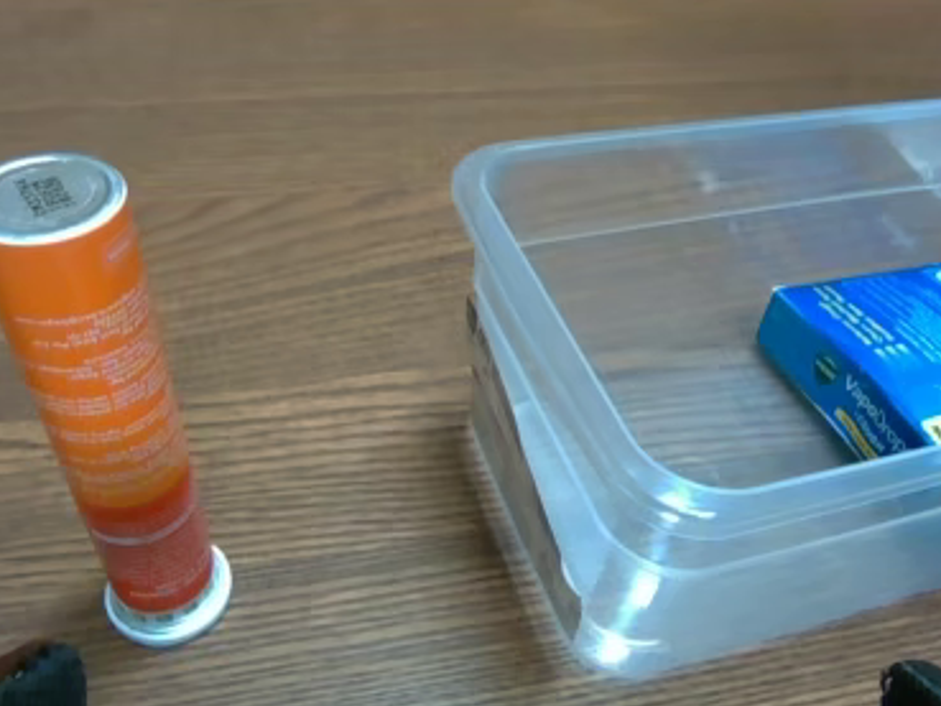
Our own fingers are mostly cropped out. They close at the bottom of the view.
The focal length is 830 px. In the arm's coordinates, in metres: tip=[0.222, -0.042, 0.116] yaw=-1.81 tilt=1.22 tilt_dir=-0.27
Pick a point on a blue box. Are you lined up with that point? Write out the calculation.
Blue box: at (919, 370)
Spot straight below the gripper: below the image
Offset right in the image ≈ 0.160 m
Offset up in the image ≈ 0.160 m
Image right, in the arm's axes = (cos(yaw), sin(yaw)) = (cos(-1.81), sin(-1.81)) = (-0.237, -0.972)
Image up, in the arm's axes = (-sin(yaw), cos(yaw)) = (0.972, -0.237)
Move = offset right × image right + offset up × image up = 0.160 × (-0.237, -0.972) + 0.160 × (0.972, -0.237) = (0.118, -0.193) m
Target = tip + move = (0.222, -0.042) + (0.118, -0.193) = (0.340, -0.235) m
Distance to move = √(0.118² + (-0.193)²) = 0.226 m
Lined up (within 0.02 m)? 0.226 ≥ 0.02, so no
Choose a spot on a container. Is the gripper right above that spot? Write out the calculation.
Container: at (710, 536)
Spot straight below the gripper: below the image
Offset right in the image ≈ 0.052 m
Offset up in the image ≈ 0.053 m
Image right, in the arm's axes = (cos(yaw), sin(yaw)) = (cos(-1.81), sin(-1.81)) = (-0.237, -0.972)
Image up, in the arm's axes = (-sin(yaw), cos(yaw)) = (0.972, -0.237)
Move = offset right × image right + offset up × image up = 0.052 × (-0.237, -0.972) + 0.053 × (0.972, -0.237) = (0.039, -0.063) m
Target = tip + move = (0.222, -0.042) + (0.039, -0.063) = (0.261, -0.105) m
Distance to move = √(0.039² + (-0.063)²) = 0.074 m
Lined up (within 0.02 m)? 0.074 ≥ 0.02, so no
